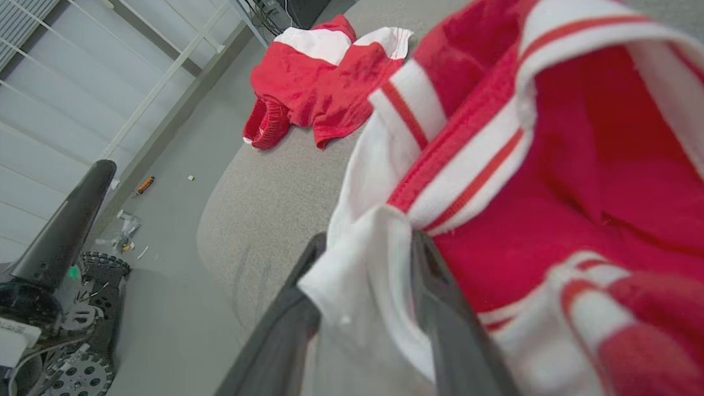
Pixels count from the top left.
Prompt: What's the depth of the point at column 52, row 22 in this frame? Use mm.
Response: ~1507 millimeters

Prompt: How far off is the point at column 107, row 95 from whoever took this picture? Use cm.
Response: ~178.0 centimeters

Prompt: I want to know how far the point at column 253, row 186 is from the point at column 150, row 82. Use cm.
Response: ~201.1 centimeters

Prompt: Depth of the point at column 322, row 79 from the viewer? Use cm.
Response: ~29.1 centimeters

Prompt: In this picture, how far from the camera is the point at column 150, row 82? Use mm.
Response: ~1893 millimeters

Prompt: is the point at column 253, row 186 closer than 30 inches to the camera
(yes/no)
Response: yes

